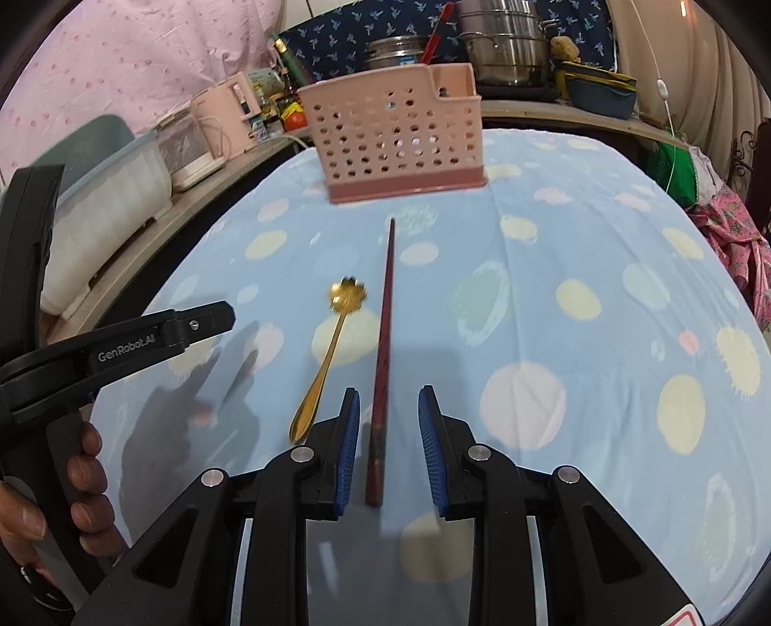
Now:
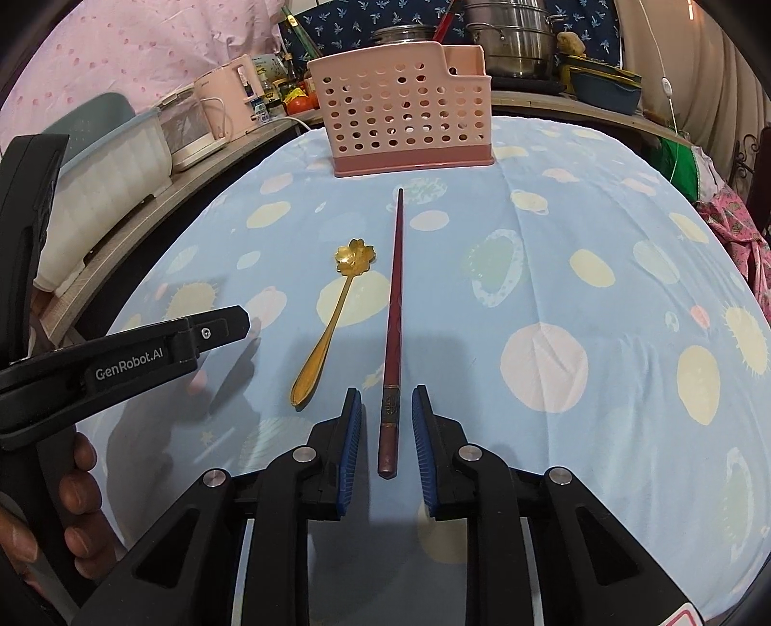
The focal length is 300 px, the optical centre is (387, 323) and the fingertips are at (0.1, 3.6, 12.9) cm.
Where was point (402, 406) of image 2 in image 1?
[387, 443]
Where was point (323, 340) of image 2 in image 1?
[317, 380]
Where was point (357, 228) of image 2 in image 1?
[349, 263]
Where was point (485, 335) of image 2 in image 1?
[467, 375]
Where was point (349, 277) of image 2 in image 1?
[342, 315]
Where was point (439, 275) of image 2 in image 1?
[426, 313]
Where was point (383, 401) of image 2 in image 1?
[371, 440]
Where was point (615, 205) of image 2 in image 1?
[606, 226]
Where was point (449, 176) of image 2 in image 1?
[440, 203]
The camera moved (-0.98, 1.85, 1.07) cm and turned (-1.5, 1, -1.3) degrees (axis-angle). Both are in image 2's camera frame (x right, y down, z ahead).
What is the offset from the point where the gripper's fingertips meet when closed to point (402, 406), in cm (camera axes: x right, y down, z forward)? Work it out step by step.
Same point in image 1: (387, 443)
Lens distortion: too large to triangulate
Depth ~ 12.8 cm
Right of the camera = (x - centre x) * depth / focal length = (402 - 387) * 12.8 / 300 = 0.6 cm
Down from the camera = (y - centre y) * depth / focal length = (406 - 323) * 12.8 / 300 = 3.5 cm
Offset = (right, down, depth) - fingertips = (0.6, 3.5, 12.8) - (0.1, 3.6, 12.9) = (0.5, -0.1, -0.1) cm
Between the fingers? yes
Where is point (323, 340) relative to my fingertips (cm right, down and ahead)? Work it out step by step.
Same point in image 1: (317, 380)
Lens distortion: too large to triangulate
Depth ~ 16.1 cm
Right of the camera = (x - centre x) * depth / focal length = (323 - 387) * 16.1 / 300 = -3.4 cm
Down from the camera = (y - centre y) * depth / focal length = (340 - 323) * 16.1 / 300 = 0.9 cm
Offset = (right, down, depth) - fingertips = (-3.4, 0.9, 16.1) - (0.1, 3.6, 12.9) = (-3.5, -2.7, 3.2) cm
Between the fingers? no
